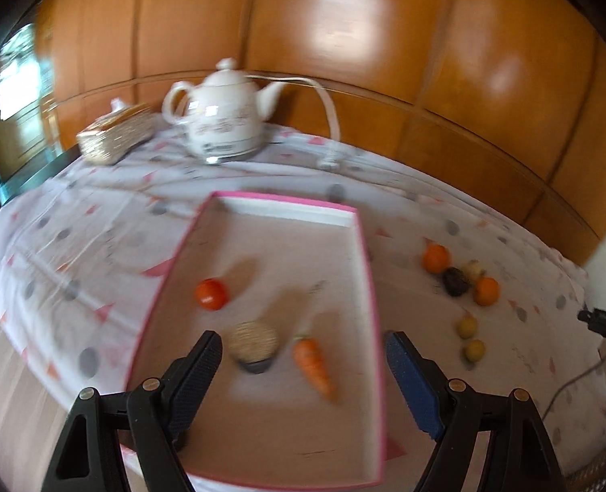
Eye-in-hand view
i need the depth for point 98,238
(in cm) Number only. Answer: 25.9
i need the depth for the woven box seen at 117,136
(in cm) Number only. Answer: 39.3
i need the depth for the white teapot seen at 221,118
(in cm) Number only. Answer: 37.0
i need the depth for the red tomato seen at 212,294
(in cm) Number only. Answer: 20.2
i need the depth for the carrot seen at 313,364
(in cm) Number only. Answer: 17.5
i need the depth for point 484,218
(in cm) Number only. Answer: 43.9
Depth of the pink-rimmed tray seen at 368,275 minus depth of point 294,348? (in cm) Number only. Answer: 3.4
Find out if the dark fruit seen at 456,282 is farther than 50 centimetres from the camera
Write 1 for yes and 0 for no. Answer: 0
